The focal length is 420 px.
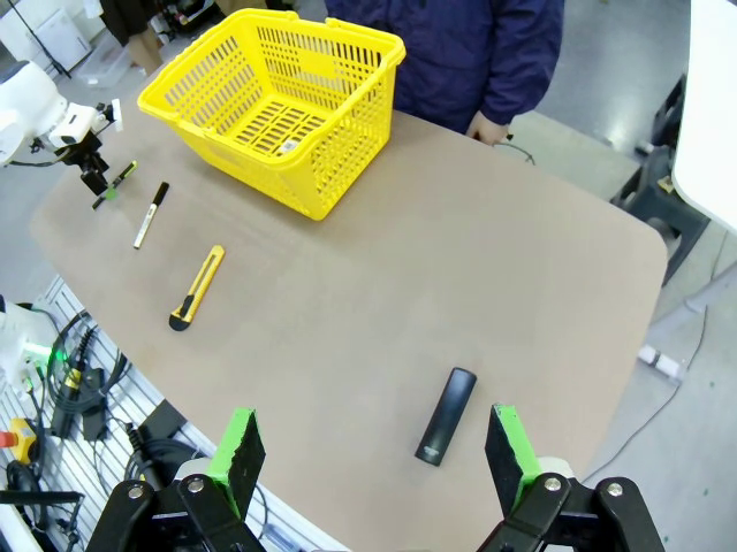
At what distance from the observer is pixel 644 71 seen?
185.3 cm

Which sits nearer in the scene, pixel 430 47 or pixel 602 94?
pixel 430 47

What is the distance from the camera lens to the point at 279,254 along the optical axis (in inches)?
23.85

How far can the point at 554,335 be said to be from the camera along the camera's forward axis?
502 millimetres

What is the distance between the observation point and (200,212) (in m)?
0.66

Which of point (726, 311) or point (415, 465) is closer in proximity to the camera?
point (415, 465)

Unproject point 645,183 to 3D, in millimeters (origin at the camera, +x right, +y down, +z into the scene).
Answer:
(931, -354, 1170)

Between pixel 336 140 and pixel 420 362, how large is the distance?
0.965 ft

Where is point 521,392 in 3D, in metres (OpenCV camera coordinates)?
(0.186, 0.129, 0.482)

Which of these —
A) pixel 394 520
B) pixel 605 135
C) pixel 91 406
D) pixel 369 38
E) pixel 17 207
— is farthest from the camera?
pixel 17 207

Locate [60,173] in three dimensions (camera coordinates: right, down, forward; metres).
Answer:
(-2.017, -0.751, 2.130)

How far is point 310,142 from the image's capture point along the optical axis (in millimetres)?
431

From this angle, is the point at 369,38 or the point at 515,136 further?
the point at 515,136

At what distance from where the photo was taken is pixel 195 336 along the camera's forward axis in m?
0.58

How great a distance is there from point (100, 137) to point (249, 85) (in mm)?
448

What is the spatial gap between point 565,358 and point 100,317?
72.5 centimetres

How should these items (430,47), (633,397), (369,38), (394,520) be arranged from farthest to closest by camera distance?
(633,397), (430,47), (369,38), (394,520)

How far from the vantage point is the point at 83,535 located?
60.6cm

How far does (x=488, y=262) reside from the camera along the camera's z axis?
0.55m

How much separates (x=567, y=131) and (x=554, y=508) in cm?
206.0

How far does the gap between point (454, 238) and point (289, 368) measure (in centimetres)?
28.5

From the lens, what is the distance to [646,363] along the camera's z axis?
51.51 inches

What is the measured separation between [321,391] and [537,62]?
0.62m
